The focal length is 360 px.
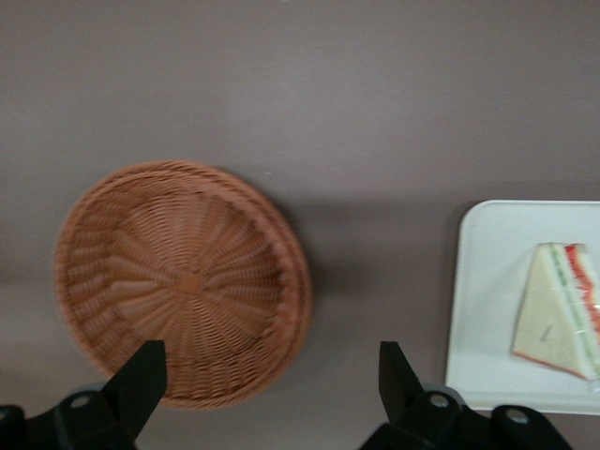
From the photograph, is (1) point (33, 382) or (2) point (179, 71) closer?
(2) point (179, 71)

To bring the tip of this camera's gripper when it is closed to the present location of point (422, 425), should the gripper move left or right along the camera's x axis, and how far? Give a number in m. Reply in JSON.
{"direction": "right", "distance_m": 0.043}

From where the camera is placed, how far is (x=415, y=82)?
391 mm

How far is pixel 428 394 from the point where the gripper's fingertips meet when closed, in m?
0.075

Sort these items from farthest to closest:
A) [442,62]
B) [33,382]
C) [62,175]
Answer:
[33,382] > [62,175] > [442,62]

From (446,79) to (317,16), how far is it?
0.504 ft

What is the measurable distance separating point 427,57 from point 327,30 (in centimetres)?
11.0

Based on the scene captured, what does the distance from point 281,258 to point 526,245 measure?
0.922ft

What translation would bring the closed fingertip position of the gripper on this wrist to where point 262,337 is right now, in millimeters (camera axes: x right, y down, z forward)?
(-38, 80, 283)

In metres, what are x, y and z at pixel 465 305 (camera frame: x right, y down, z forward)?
(0.196, 0.090, 0.435)

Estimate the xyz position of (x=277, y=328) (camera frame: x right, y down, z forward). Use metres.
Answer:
(-0.030, 0.117, 0.431)

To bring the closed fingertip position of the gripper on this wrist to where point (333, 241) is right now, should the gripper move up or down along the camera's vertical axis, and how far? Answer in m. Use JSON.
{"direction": "up", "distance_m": 0.039}

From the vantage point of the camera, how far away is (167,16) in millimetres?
395

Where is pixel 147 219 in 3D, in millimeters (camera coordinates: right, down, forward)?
(-183, -12, 429)

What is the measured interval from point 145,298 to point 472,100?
0.444 m

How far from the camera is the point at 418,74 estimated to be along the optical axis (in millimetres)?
389

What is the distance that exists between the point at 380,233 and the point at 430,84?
0.564 ft

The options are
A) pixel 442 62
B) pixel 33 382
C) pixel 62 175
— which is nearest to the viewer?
pixel 442 62

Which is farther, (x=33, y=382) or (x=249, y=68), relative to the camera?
(x=33, y=382)

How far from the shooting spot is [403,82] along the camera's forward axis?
392 mm

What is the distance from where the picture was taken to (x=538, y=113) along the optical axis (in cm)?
38.9

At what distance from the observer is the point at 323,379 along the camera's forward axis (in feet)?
1.549

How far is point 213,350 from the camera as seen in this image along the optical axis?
459 mm

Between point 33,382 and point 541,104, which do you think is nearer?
point 541,104

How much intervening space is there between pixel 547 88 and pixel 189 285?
17.99 inches

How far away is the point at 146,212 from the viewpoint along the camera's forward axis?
0.427 meters

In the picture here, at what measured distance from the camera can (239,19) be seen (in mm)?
390
